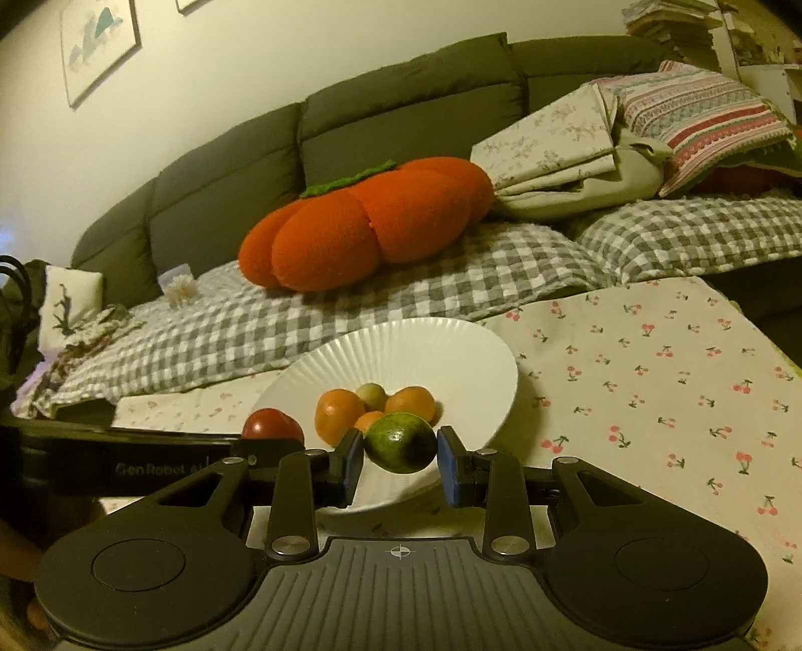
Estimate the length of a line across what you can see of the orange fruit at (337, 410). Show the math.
Physical size ≈ 4.0 cm
Endpoints: (317, 433), (353, 392)
Apparent size = √((353 - 317)² + (433 - 392)²) = 55 px
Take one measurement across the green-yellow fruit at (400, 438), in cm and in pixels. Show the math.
Physical size ≈ 2.3 cm
Endpoints: (400, 412), (400, 473)
Apparent size = 473 - 412 = 61 px
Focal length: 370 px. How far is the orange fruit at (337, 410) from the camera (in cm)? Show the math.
Distance from the camera = focal length × physical size / apparent size = 370 × 4.0 / 55 = 26.9 cm
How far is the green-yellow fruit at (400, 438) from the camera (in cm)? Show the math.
Distance from the camera = focal length × physical size / apparent size = 370 × 2.3 / 61 = 14.0 cm
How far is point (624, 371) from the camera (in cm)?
25.3
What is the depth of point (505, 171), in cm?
53.4
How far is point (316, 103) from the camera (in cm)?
85.9
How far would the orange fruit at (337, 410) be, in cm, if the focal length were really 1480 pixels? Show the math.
Distance from the camera = focal length × physical size / apparent size = 1480 × 4.0 / 55 = 107.6 cm
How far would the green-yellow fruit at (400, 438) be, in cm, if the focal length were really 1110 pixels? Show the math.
Distance from the camera = focal length × physical size / apparent size = 1110 × 2.3 / 61 = 41.9 cm
